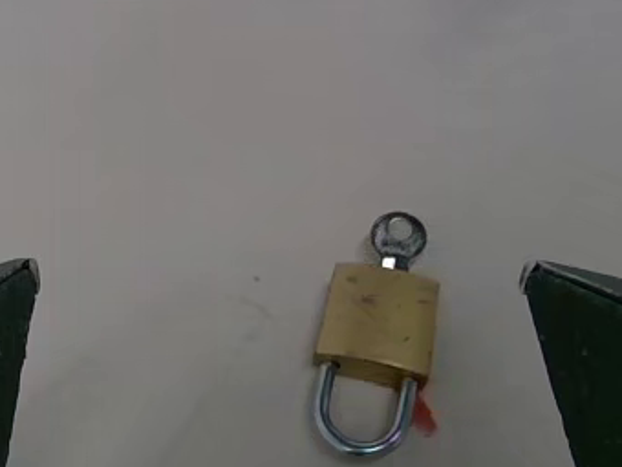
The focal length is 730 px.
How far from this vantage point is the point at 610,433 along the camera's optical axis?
0.09m

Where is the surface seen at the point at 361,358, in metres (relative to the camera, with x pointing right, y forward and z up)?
(0.009, 0.133, -0.023)

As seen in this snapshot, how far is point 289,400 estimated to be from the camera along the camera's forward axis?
132 millimetres

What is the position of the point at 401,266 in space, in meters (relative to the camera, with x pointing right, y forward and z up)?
(0.018, 0.149, -0.007)

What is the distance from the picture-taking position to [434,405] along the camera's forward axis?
0.435ft

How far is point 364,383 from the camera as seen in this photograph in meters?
0.14

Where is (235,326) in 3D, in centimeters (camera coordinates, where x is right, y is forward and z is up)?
(-1.5, 13.9, -1.8)

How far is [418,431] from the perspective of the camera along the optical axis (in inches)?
5.11

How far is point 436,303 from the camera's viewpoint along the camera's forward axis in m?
0.14

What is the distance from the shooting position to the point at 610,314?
0.285 feet

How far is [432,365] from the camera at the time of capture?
137 millimetres

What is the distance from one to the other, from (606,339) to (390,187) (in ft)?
0.25

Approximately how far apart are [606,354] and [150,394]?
0.251ft

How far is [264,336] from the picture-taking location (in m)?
0.14
